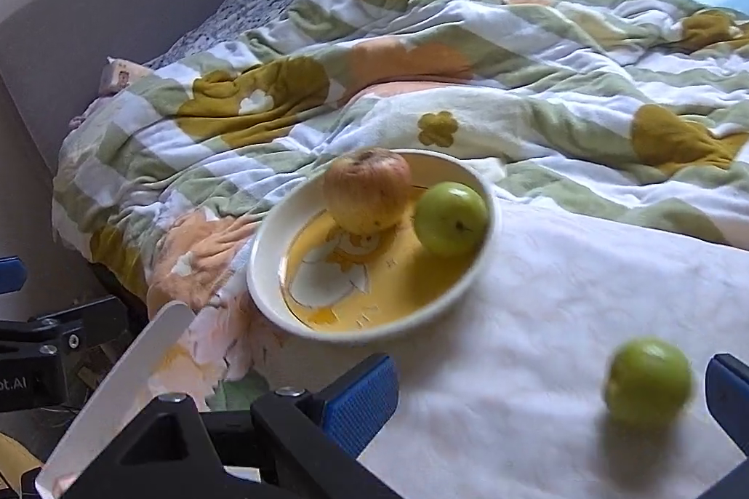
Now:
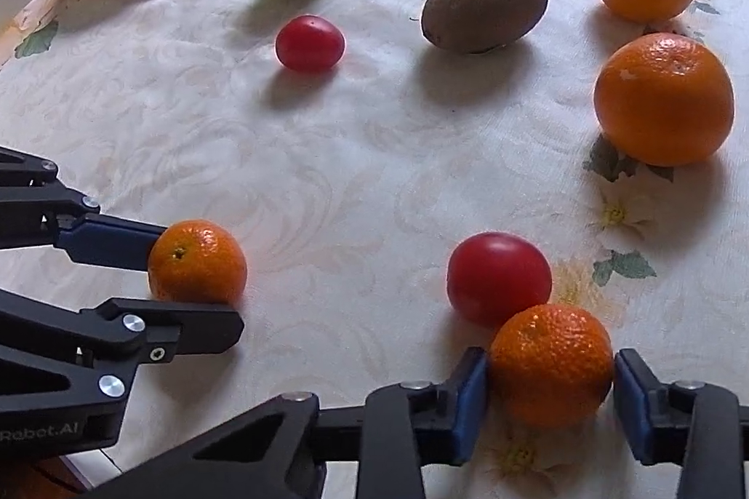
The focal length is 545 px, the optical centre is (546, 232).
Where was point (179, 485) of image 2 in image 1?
on the gripper
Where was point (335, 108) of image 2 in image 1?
out of view
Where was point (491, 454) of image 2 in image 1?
out of view
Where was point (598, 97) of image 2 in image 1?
out of view
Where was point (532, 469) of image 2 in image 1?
out of view
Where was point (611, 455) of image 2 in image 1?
out of view
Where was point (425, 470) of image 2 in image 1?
out of view
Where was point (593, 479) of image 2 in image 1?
out of view
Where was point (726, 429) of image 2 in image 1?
on the gripper
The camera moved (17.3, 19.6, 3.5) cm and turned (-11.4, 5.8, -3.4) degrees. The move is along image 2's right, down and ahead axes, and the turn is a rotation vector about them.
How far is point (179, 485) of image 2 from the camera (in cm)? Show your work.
In image 1: it moves with the camera, so can't triangulate
Depth: about 5.4 cm
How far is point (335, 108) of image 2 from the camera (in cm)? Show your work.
In image 1: out of view, so can't triangulate
Depth: about 22.7 cm
